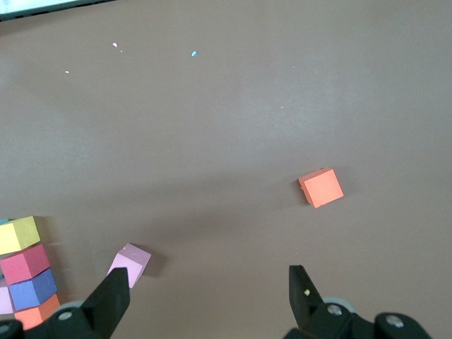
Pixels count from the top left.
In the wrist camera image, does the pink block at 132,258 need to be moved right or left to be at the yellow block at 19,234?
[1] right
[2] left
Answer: [2] left
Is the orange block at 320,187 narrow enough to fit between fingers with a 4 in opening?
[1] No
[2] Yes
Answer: [2] Yes
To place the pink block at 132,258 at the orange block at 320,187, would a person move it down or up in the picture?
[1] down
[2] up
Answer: [2] up
